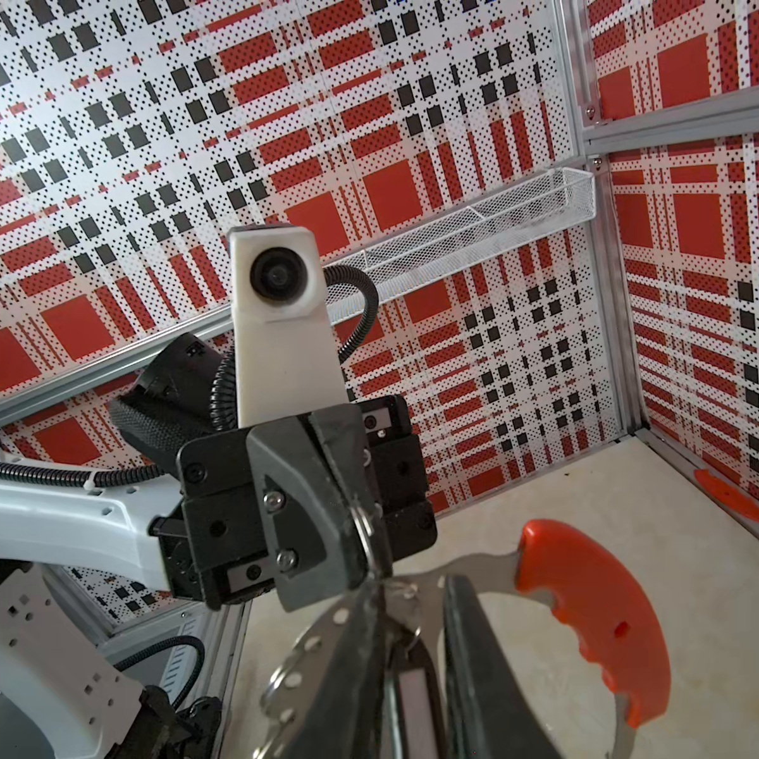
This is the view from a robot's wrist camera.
Operator: Seen by the camera, which item is not farther right, the red segment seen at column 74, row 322 or the red grip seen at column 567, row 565?
Robot: the red segment
Operator: Scanning the photo from the right edge inward, does the red grip show up later than the red segment?
Robot: no
Operator: Suppose the lens is sharp at the distance of the red grip. Is the red segment blurry from being in front of the focus or behind the focus?
Robot: behind the focus
